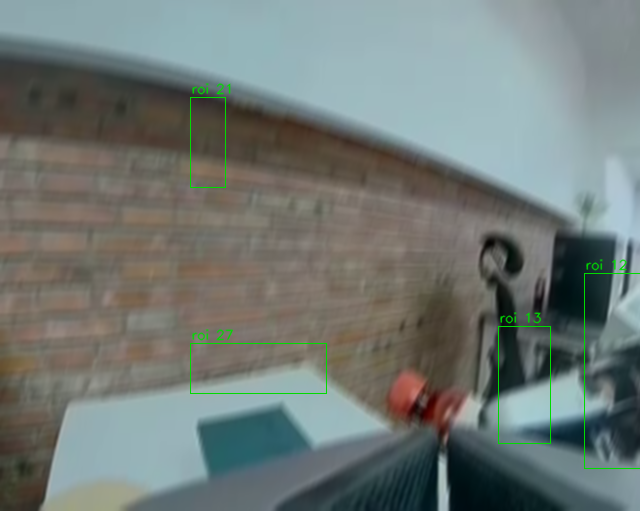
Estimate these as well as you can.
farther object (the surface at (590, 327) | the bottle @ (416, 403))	The surface at (590, 327).
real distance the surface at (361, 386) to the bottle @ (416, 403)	39 in.
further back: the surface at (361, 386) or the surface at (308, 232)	The surface at (361, 386).
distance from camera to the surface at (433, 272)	51 in.
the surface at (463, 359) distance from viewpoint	59 in.
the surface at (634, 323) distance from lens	6 in.
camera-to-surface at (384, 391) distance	47 in.
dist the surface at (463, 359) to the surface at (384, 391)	22 in.
